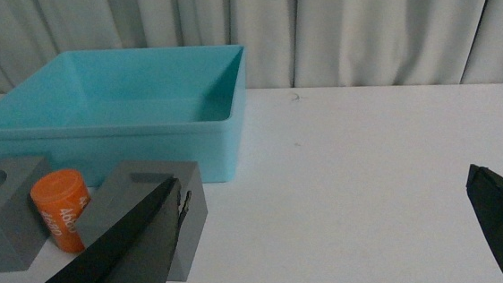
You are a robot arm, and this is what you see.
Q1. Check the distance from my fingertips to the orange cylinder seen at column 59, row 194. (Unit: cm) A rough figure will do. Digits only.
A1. 35

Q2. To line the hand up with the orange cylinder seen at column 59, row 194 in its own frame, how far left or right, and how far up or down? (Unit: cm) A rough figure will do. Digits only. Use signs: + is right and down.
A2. [-23, 19]

